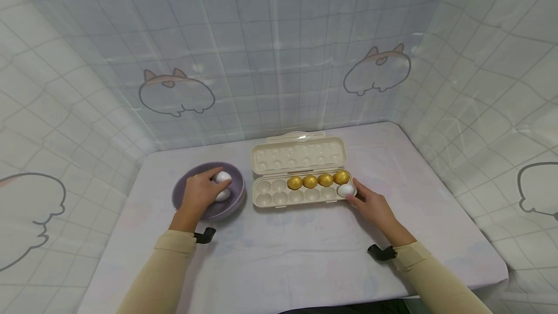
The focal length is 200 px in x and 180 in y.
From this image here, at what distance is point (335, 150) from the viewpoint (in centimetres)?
66.1

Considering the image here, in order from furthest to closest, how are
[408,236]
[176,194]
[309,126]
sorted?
[309,126], [176,194], [408,236]

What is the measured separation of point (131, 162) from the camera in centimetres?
74.4

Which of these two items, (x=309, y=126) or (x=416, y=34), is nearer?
(x=416, y=34)

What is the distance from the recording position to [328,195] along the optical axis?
597 millimetres

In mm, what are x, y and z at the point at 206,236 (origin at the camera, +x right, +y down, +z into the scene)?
(-193, 211, 485)

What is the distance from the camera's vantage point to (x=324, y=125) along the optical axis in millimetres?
789

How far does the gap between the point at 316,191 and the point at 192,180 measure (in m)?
0.343

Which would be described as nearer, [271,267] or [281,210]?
[271,267]

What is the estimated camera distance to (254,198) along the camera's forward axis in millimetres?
614

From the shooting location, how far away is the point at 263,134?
79.6cm

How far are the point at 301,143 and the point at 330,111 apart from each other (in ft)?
0.612

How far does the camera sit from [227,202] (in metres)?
0.605

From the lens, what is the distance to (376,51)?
55.9 cm

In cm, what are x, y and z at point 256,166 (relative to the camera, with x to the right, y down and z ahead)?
(-9.8, 3.4, 65.8)

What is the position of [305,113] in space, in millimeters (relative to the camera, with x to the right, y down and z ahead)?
(67, -173, 722)

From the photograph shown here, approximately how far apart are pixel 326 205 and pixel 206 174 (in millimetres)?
345

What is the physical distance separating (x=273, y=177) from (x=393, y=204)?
0.362 m

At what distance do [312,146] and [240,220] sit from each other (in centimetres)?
33.9

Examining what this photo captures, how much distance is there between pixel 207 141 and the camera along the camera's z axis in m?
0.793

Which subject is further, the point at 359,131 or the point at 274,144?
the point at 359,131

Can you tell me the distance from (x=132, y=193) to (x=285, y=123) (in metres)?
0.585

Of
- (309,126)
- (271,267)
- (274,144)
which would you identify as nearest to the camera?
(271,267)
